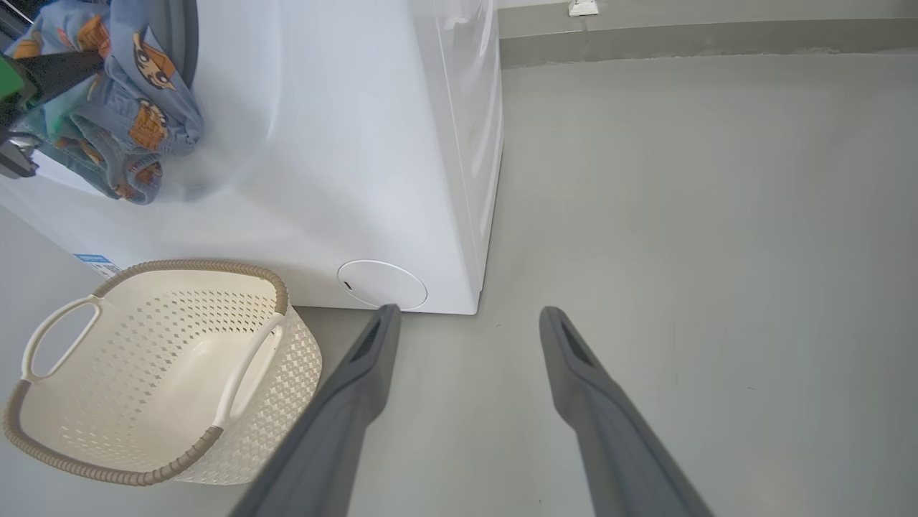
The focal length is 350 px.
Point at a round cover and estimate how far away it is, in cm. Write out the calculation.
Pixel: (383, 285)
Endpoints: (337, 271), (426, 298)
Span in pixels = √((426 - 337)² + (298 - 271)²) = 93 px
Actual span ≈ 10.5 cm
Distance = focal length × actual span / span in pixels = 350 × 10.5 / 93 = 39.5 cm
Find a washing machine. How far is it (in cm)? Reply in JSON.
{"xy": [345, 143], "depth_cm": 26.0}
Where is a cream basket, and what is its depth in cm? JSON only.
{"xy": [214, 265], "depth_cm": 40.8}
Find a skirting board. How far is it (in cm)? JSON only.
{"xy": [680, 44], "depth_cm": 79.8}
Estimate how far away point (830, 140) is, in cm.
56.0
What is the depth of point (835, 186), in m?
0.497
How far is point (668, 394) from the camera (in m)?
0.359
